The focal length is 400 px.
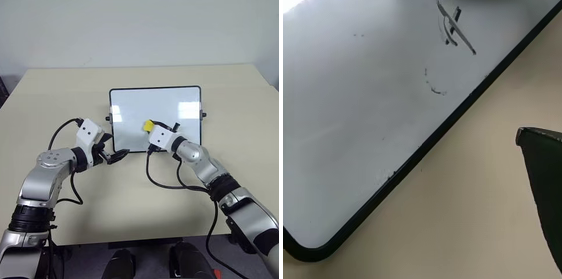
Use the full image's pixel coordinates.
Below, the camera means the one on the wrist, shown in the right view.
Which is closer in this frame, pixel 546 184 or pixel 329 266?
pixel 546 184

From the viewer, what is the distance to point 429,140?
0.568 ft

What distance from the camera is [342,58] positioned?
5.92 inches

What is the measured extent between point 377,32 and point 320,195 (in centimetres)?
7.0

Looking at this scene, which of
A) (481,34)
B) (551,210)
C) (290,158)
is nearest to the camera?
(551,210)

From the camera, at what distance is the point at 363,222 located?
16.0 cm

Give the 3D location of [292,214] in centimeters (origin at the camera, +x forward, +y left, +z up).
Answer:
(13.6, 4.6, -2.7)

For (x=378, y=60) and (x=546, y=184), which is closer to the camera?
(x=546, y=184)

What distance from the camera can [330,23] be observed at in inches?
5.79

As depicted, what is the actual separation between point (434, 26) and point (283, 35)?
0.233 feet

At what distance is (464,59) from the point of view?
0.187 m

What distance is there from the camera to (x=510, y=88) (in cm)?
21.0

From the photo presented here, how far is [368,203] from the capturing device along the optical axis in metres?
0.155

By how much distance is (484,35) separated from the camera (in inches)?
7.67

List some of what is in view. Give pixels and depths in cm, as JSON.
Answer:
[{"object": "drawings", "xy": [452, 30], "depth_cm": 18.4}]

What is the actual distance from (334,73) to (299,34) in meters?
0.020

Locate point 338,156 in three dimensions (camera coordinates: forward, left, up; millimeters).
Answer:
(148, 32, -6)

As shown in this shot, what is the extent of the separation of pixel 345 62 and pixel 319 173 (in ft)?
0.145
